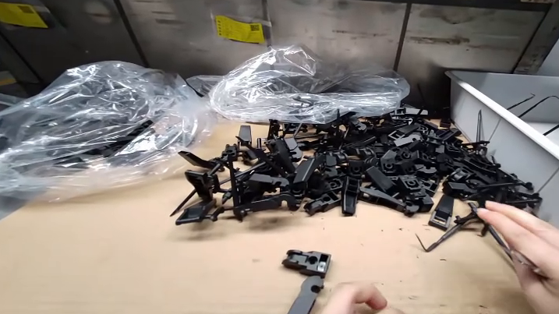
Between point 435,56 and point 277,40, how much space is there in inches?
15.18

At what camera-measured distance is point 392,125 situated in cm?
36.2

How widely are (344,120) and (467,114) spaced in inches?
9.03

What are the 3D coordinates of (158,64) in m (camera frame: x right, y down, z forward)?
(-0.258, -0.275, 0.601)

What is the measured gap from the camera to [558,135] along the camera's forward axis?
1.282ft

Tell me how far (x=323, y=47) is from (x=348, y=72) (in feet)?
0.284

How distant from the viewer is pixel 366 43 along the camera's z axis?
42.4 centimetres

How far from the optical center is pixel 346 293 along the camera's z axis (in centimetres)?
17.6

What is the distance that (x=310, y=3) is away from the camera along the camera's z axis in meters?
0.408

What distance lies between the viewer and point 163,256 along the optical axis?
28.1cm

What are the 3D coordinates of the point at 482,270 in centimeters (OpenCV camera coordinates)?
(18.2, 13.7, 20.8)

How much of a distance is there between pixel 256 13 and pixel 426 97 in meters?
0.460

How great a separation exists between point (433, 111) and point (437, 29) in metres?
0.262

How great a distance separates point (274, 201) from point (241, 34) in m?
0.420

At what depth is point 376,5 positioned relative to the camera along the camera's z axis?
0.364 m

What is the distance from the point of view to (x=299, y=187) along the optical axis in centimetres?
30.8

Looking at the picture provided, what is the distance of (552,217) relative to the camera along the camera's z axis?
20.5cm

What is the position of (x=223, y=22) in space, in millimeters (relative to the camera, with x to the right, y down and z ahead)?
(-102, -328, 452)
